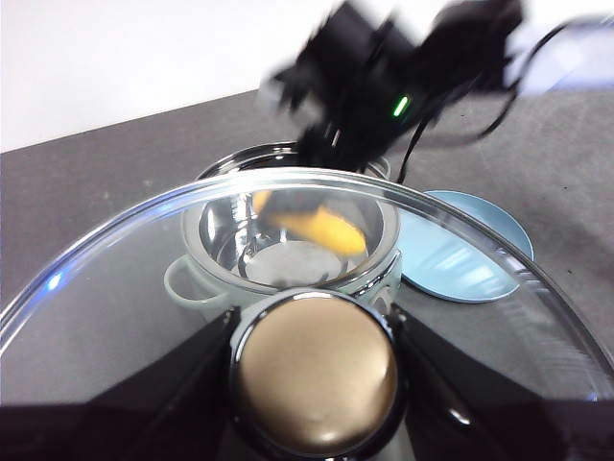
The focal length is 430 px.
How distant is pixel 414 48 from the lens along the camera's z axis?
326mm

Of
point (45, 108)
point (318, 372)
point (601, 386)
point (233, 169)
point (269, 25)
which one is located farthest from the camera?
point (269, 25)

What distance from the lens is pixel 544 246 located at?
0.609 m

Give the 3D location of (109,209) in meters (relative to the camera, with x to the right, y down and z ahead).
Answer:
(-0.307, -0.032, 0.658)

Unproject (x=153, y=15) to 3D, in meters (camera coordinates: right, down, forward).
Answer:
(-0.268, -0.360, 0.733)

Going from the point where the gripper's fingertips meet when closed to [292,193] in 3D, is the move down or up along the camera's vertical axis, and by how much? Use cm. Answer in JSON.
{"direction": "up", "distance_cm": 4.4}

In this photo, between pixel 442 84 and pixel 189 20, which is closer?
pixel 442 84

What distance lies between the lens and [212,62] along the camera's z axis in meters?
0.837

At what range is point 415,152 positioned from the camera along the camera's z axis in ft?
2.494

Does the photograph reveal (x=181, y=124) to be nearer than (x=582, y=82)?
No

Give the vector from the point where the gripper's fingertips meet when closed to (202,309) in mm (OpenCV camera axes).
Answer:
(-92, 38, 228)

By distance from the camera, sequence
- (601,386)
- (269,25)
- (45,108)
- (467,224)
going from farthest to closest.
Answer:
(269,25) > (45,108) > (467,224) > (601,386)

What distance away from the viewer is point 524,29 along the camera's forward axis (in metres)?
0.309

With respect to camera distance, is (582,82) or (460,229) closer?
(460,229)

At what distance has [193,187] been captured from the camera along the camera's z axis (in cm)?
18.5

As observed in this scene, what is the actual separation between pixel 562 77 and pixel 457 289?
0.285m

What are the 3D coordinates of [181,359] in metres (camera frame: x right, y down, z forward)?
(-0.029, 0.028, 0.096)

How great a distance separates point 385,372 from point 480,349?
1.463 ft

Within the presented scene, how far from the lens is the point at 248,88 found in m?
0.913

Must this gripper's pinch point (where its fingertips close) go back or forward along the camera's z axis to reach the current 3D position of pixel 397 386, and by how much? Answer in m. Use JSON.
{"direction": "back", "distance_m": 0.031}

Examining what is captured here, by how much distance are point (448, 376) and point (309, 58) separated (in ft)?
1.021

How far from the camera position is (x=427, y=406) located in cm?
9.6

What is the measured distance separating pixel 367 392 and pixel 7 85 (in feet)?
2.698

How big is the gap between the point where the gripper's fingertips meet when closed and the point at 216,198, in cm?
8.2

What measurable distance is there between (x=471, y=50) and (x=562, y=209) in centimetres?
44.5

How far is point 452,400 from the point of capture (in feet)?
0.273

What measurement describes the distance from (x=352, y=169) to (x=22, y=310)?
28.8cm
